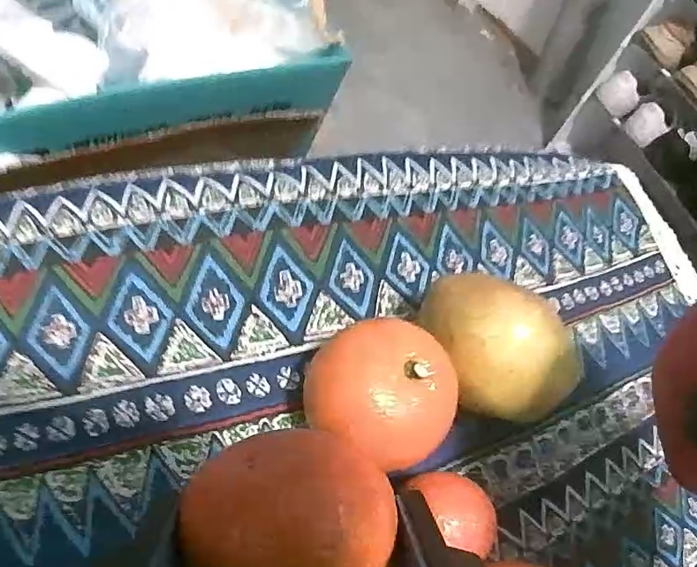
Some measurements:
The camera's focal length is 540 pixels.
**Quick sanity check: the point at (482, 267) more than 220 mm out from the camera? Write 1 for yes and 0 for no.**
1

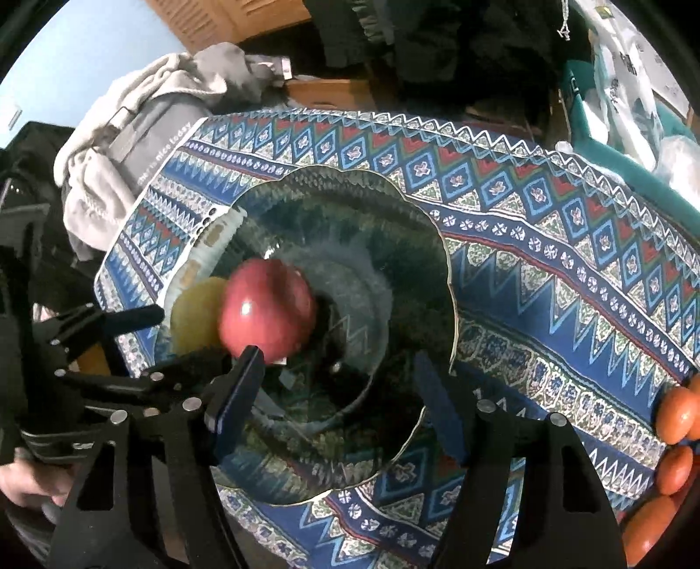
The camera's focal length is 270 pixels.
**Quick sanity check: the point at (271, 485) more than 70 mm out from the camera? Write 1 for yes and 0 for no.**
1

